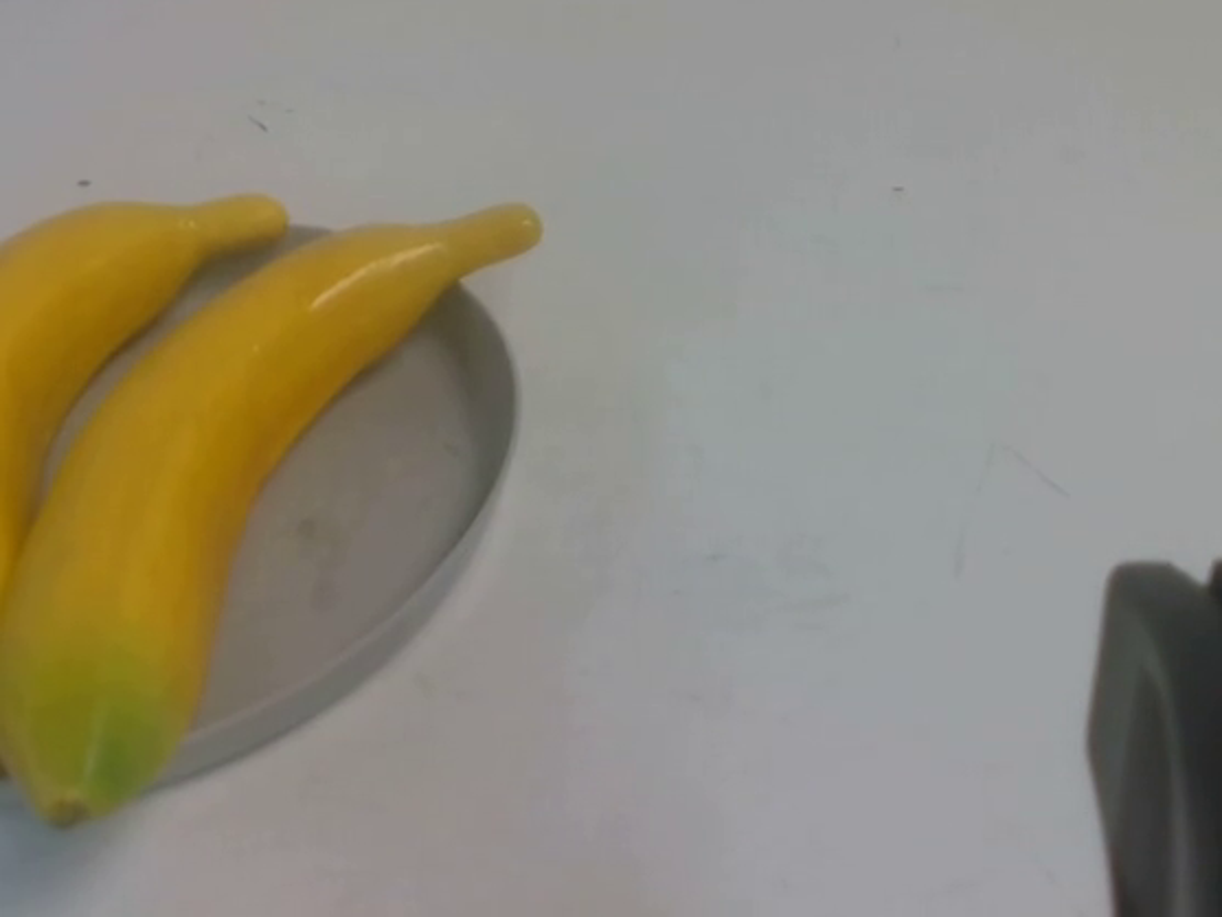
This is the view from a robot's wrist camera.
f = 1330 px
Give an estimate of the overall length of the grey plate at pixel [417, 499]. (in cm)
Best guess, 13.7 cm.

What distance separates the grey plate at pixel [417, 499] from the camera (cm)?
It's roughly 32.9 cm from the lens.

